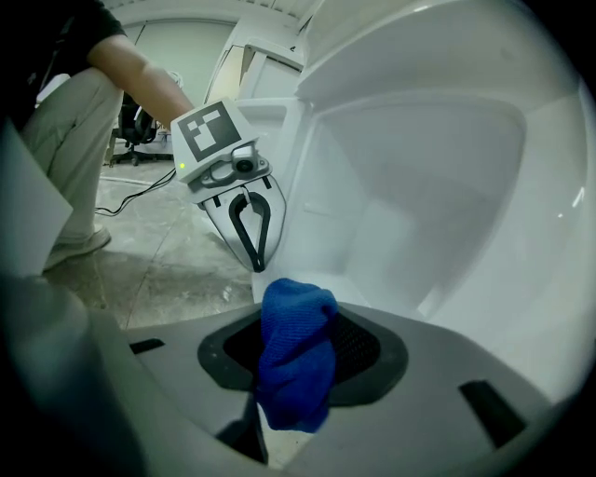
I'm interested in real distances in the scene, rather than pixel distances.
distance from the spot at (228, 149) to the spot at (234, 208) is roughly 6.5 cm
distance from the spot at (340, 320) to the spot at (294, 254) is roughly 20.9 cm
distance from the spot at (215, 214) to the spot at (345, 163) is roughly 23.3 cm
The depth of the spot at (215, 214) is 14.9 cm.
